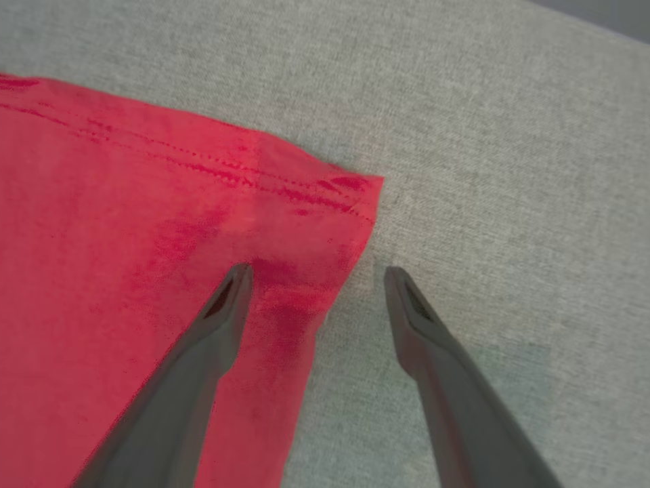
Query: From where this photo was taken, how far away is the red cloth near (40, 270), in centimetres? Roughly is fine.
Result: 12 cm
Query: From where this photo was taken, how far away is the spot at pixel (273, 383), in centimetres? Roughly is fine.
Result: 13 cm
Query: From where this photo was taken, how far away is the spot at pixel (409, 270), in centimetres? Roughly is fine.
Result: 13 cm
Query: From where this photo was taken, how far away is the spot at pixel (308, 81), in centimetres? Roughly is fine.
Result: 13 cm
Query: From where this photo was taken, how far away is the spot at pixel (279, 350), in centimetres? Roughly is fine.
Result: 13 cm
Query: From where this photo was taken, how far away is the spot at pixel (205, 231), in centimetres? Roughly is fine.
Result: 13 cm
